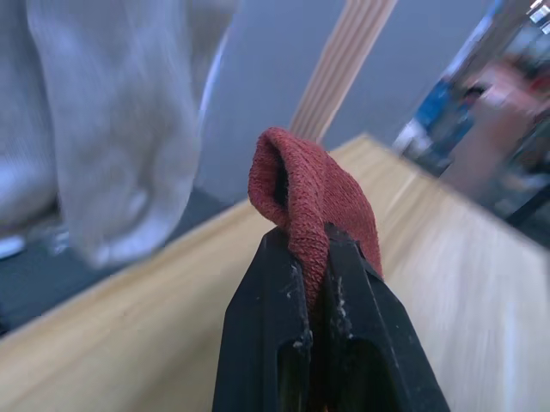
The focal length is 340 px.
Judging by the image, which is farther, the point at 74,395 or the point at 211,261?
the point at 211,261

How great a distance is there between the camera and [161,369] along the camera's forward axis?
0.159 meters

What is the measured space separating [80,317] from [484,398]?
0.250 metres

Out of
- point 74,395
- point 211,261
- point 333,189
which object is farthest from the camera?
point 211,261

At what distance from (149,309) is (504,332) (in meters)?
0.279

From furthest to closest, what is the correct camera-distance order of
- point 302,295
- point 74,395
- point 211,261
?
point 211,261 → point 74,395 → point 302,295

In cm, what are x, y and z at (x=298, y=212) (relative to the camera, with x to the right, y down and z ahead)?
(0.6, 0.2, 7.3)

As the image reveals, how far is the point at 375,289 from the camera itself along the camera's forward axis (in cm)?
6.6

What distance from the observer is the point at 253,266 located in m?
0.071

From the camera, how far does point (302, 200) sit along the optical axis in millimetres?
75

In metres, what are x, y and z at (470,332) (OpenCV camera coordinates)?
(0.156, 0.100, 0.258)

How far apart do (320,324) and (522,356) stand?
28.7cm

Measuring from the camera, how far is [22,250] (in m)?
0.872

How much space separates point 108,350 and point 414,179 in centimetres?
40.0

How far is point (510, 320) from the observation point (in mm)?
288

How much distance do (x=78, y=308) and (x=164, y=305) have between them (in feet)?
0.136

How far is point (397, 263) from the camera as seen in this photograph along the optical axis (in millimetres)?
290

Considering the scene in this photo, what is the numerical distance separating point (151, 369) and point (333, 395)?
0.124 meters

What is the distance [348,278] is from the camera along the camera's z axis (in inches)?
2.51

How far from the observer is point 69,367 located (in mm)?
147

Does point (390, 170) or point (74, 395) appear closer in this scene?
point (74, 395)

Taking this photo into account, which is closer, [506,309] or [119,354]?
[119,354]

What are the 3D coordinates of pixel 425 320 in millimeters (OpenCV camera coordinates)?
(117, 88, 250)
